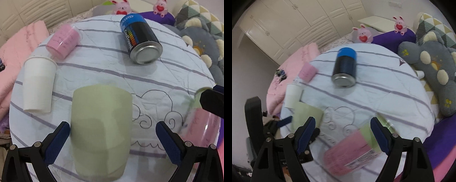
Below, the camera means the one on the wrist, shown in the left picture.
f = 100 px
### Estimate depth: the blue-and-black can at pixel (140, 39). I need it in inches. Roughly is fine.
Roughly 6 in from the viewpoint.

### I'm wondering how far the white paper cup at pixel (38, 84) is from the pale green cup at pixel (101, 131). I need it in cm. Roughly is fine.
That's roughly 12 cm.

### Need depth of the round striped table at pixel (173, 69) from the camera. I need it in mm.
I'd say 190 mm.

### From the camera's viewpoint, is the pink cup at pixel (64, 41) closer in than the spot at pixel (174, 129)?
Nope.

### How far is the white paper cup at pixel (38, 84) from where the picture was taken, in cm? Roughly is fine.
The depth is 13 cm.

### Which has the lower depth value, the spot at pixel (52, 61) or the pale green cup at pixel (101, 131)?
It looks like the pale green cup at pixel (101, 131) is nearer.

